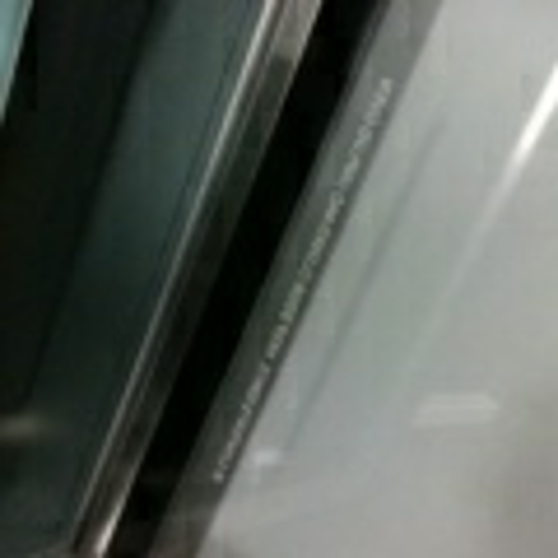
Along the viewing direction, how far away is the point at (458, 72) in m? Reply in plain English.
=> Roughly 0.203m from the viewpoint.
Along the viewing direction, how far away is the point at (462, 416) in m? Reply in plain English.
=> Roughly 0.212m from the viewpoint.
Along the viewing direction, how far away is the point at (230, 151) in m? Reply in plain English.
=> Roughly 0.215m from the viewpoint.
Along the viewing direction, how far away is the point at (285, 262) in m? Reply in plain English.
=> Roughly 0.209m from the viewpoint.
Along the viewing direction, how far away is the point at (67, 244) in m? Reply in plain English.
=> Roughly 0.251m from the viewpoint.
